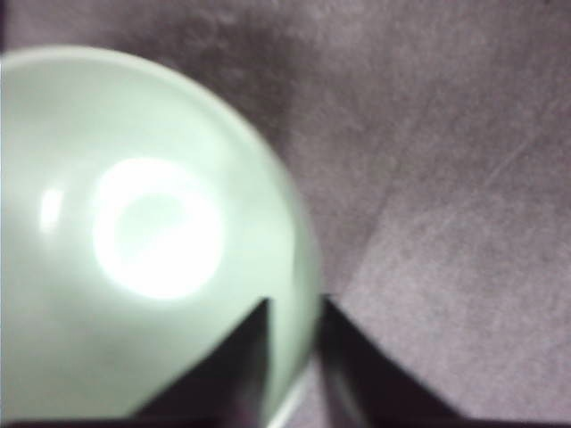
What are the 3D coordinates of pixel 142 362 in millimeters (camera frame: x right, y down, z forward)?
(-57, 56, 153)

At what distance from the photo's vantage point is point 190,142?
0.450 ft

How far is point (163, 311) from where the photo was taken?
158mm

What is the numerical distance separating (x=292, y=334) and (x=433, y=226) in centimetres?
7.2

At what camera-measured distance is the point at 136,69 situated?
0.115 m

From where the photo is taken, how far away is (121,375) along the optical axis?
150 mm

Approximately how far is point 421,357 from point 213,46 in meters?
0.148

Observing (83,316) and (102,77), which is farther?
(83,316)

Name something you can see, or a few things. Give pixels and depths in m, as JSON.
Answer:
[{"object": "pale green bowl", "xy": [135, 223], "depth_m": 0.153}]

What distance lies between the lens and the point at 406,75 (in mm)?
148

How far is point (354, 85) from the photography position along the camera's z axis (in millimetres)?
150

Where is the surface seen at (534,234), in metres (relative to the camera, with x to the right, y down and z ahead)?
(0.092, 0.008, 0.155)

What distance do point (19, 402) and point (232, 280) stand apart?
0.080 m

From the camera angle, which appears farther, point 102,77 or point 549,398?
point 549,398

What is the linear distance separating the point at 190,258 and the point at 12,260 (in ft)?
0.198

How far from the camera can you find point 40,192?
143 millimetres

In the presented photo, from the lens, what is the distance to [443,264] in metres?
0.160
